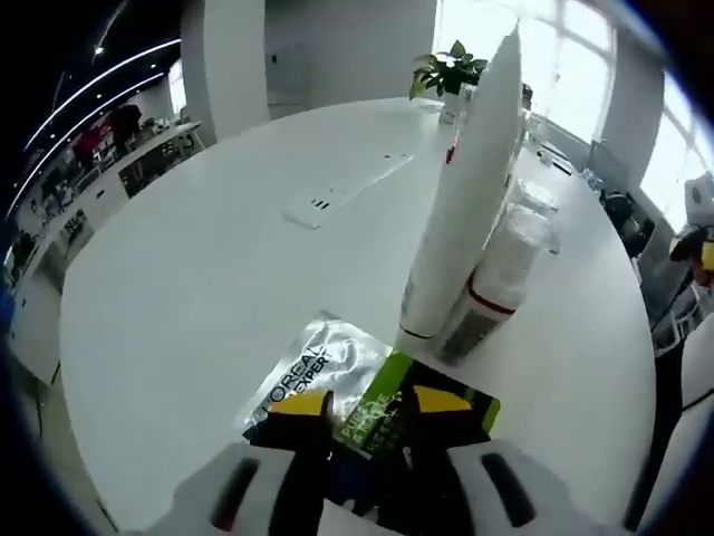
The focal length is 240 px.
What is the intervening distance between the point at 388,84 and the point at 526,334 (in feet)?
8.497

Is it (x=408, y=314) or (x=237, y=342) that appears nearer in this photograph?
(x=408, y=314)

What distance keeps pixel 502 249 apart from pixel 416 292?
0.047m

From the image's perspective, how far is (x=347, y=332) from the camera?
0.178 m

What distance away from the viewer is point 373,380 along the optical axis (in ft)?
0.503

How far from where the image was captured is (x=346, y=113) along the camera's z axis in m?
0.698

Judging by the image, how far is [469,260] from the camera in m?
0.088

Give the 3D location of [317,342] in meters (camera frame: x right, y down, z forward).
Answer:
(-0.038, 0.045, 0.171)

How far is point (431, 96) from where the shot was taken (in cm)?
157.1

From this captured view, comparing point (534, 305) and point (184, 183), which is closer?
point (534, 305)

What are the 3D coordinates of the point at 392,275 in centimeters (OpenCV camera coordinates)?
(2.3, -0.7, 21.7)

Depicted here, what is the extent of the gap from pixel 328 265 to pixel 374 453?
0.544ft

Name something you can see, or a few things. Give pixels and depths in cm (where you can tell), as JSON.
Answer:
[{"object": "tall white tube", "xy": [468, 190], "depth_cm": 6.4}, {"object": "plant", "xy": [446, 73]}, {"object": "silver sachet", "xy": [318, 374], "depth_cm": 15.5}, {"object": "green-and-black packet", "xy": [430, 413], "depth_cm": 8.5}, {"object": "clear-capped bottle", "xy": [497, 279]}]

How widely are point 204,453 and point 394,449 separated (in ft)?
0.457

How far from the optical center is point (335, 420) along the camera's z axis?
0.134 m

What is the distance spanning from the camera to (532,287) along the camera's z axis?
0.708 ft

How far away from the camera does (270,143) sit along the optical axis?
0.469m

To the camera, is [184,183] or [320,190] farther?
[184,183]
